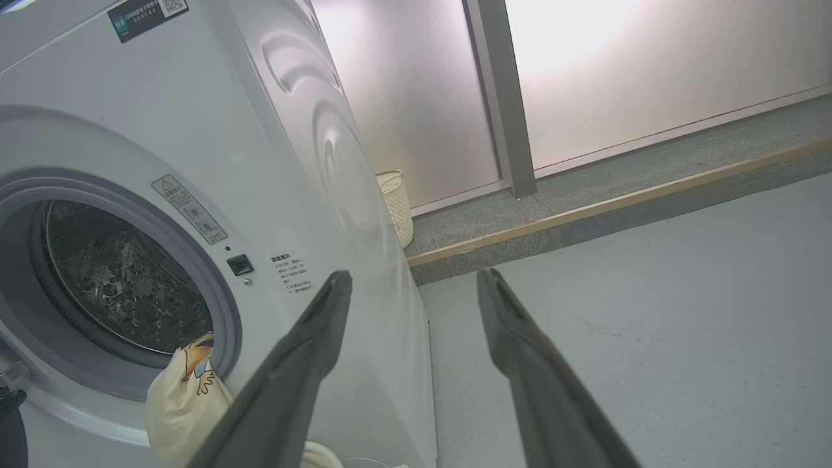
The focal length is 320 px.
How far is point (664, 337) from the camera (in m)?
0.65
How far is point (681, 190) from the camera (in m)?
0.97
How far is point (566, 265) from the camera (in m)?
0.97
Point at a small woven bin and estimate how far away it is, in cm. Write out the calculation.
Pixel: (391, 182)
Opposite edges: (388, 171), (407, 245)
Apparent size = √((407 - 388)² + (245 - 171)²) = 76 px
Physical size ≈ 27.0 cm
Distance from the camera = focal length × physical size / apparent size = 320 × 27.0 / 76 = 113.7 cm
